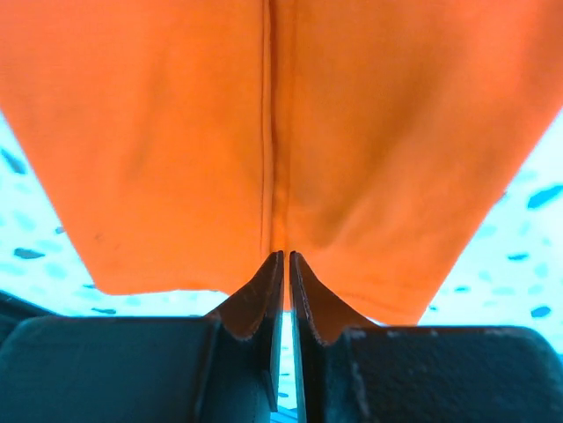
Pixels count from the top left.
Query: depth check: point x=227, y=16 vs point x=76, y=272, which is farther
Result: point x=76, y=272
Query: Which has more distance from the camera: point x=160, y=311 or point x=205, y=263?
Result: point x=160, y=311
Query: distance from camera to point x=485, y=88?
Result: approx. 5.2 in
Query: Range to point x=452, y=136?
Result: approx. 5.8 in
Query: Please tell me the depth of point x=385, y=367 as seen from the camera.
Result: approx. 1.2 in
